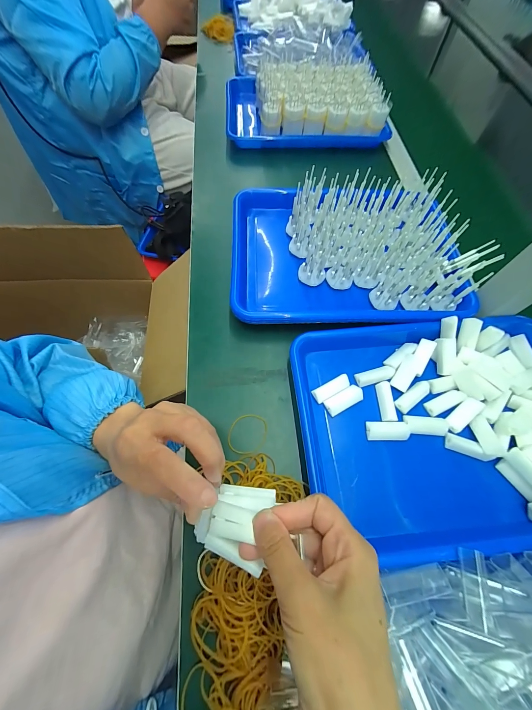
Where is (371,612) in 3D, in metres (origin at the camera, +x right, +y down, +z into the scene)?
(0.055, 0.134, 0.142)

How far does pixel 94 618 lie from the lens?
0.625 ft

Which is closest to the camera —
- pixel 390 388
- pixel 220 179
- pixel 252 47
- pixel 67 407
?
pixel 67 407

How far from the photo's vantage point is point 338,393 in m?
0.33

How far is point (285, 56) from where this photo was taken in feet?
1.97

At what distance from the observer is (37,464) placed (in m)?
0.19

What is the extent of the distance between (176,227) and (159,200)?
0.27 m

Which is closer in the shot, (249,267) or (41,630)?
(41,630)

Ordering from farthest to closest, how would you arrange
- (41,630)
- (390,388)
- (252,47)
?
(252,47), (390,388), (41,630)

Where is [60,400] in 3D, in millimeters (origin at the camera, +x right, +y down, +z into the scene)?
(-197, 44, 261)

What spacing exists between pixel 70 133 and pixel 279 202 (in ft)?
2.42

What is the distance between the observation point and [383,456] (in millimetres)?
311

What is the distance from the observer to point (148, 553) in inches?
10.44

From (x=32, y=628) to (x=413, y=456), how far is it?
346mm

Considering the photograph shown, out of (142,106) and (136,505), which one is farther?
(142,106)

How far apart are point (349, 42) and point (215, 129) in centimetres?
52.2

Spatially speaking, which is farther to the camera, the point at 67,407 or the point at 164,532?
the point at 164,532

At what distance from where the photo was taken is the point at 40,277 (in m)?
0.66

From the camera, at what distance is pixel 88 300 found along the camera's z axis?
0.74m

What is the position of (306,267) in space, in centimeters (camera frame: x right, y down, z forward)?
(5.7, -12.3, 38.7)

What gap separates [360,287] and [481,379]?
188 millimetres

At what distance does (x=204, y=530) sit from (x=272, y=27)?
1.14 meters

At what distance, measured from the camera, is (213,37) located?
2.611 ft
